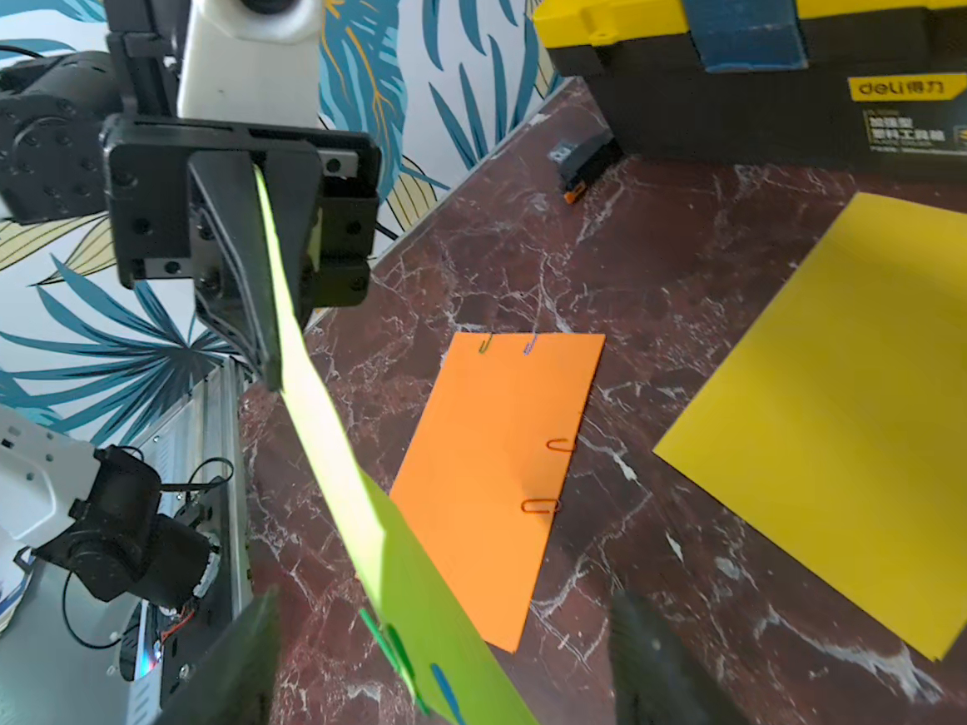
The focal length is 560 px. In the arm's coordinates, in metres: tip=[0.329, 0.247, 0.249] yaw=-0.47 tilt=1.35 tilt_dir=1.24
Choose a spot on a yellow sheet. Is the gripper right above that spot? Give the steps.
Yellow sheet: pixel (896, 419)
Spot straight below the gripper: below the picture
Offset right in the picture ≈ 0.128 m
Offset up in the picture ≈ 0.140 m
Picture right, in the arm's axes = (cos(yaw), sin(yaw)) = (cos(-0.47), sin(-0.47)) = (0.892, -0.453)
Picture up, in the arm's axes = (-sin(yaw), cos(yaw)) = (0.453, 0.892)
Move = offset right * picture right + offset up * picture up = 0.128 * (0.892, -0.453) + 0.140 * (0.453, 0.892) = (0.178, 0.067) m
Target = tip + move = (0.329, 0.247) + (0.178, 0.067) = (0.507, 0.314) m
Distance to move = sqrt(0.178^2 + 0.067^2) = 0.190 m
Lined up (within 0.02 m)? 0.190 >= 0.02, so no
